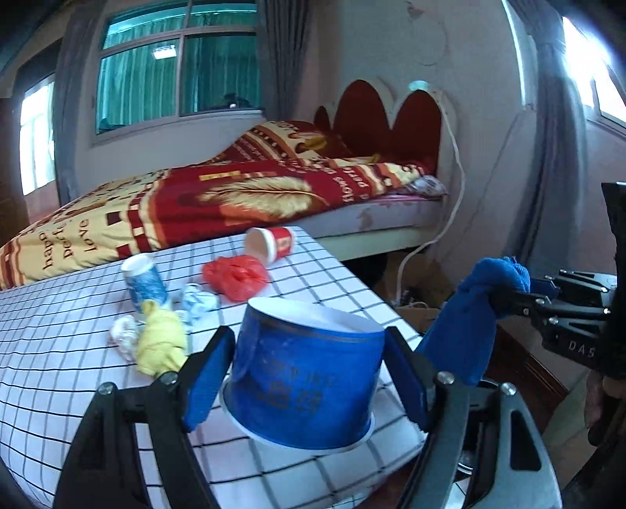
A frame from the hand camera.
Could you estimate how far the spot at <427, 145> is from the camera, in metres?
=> approximately 0.857 m
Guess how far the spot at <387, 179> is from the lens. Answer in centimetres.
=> approximately 74.2 cm
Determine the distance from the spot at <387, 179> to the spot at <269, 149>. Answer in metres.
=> approximately 0.881 m
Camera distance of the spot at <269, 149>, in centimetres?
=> approximately 133.3 cm
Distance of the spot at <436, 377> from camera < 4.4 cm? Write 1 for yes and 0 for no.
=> 0
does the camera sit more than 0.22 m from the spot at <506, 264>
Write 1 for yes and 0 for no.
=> 0
